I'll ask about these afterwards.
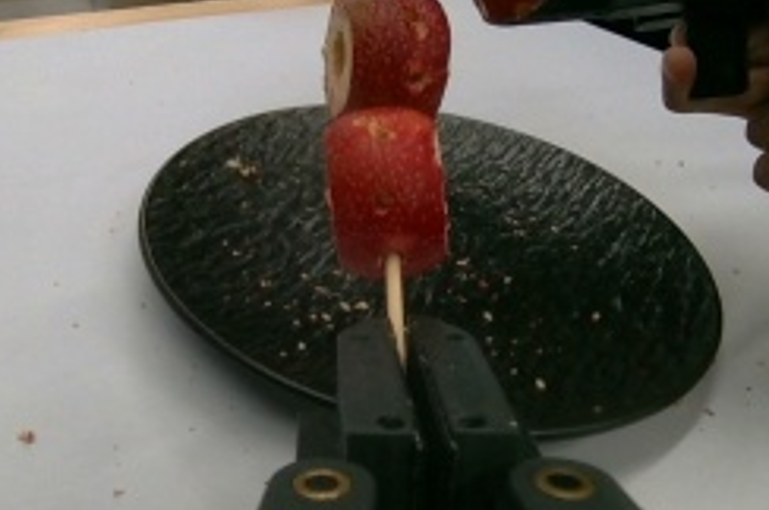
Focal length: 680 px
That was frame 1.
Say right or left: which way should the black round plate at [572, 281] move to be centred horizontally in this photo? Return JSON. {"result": "left"}
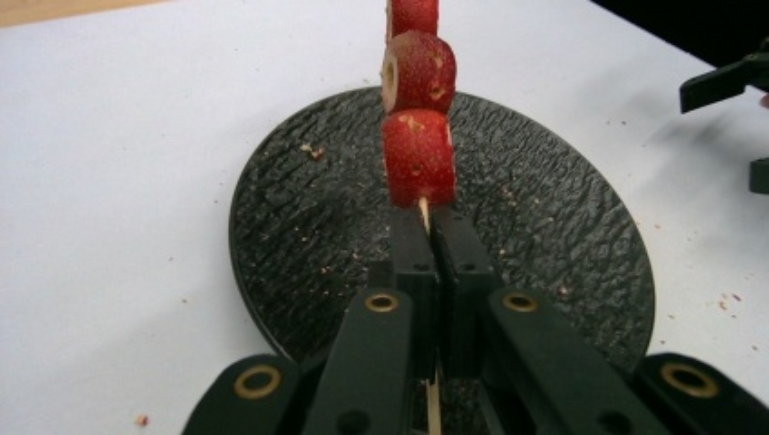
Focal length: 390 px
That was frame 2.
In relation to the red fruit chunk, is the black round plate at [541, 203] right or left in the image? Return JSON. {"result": "right"}
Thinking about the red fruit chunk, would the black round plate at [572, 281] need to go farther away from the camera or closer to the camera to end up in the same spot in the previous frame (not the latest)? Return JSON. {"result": "closer"}
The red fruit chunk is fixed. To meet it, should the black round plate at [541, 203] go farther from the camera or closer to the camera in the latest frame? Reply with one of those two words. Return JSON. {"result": "closer"}
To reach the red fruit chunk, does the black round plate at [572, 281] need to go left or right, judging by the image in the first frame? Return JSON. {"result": "left"}
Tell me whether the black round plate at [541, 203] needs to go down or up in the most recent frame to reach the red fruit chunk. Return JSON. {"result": "up"}
